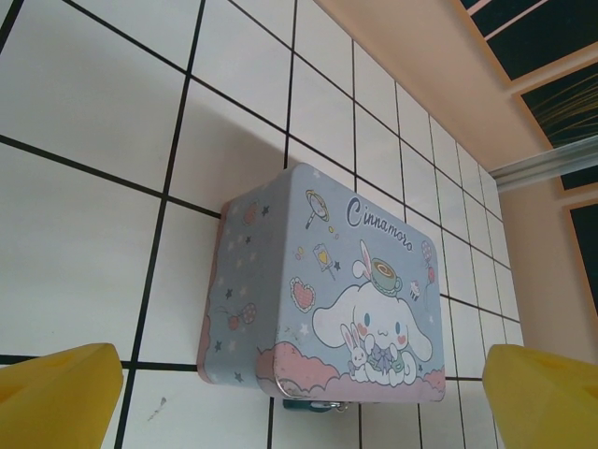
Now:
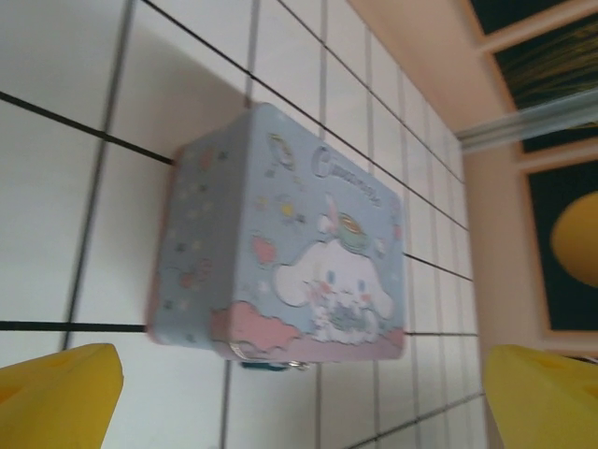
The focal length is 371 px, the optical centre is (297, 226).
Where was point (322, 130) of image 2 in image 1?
[355, 179]
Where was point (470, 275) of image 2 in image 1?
[515, 316]
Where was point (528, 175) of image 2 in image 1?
[571, 211]
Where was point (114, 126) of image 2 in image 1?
[172, 188]
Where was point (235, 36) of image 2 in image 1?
[275, 103]
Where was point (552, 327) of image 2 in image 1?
out of view
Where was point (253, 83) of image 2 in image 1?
[291, 141]
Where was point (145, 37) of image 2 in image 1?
[198, 110]
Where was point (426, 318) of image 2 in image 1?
[470, 361]
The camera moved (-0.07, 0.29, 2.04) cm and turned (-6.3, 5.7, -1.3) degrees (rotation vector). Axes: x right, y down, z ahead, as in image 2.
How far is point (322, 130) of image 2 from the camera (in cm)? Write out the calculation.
Same point in image 1: (355, 179)
Lens distortion: small
With the camera's turn undone = (355, 179) rotated by (6.3, -5.7, 1.3) degrees = (320, 138)
Parallax in y = 138 - 130 = 8 px, too small to triangulate
Estimated depth ≈ 37.3 cm
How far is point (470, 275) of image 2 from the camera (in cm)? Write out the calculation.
Same point in image 1: (515, 316)
Lens distortion: small
With the camera's turn undone = (515, 316) rotated by (6.3, -5.7, 1.3) degrees = (463, 275)
Parallax in x = 463 - 470 = -7 px, too small to triangulate
Estimated depth ≈ 70.6 cm
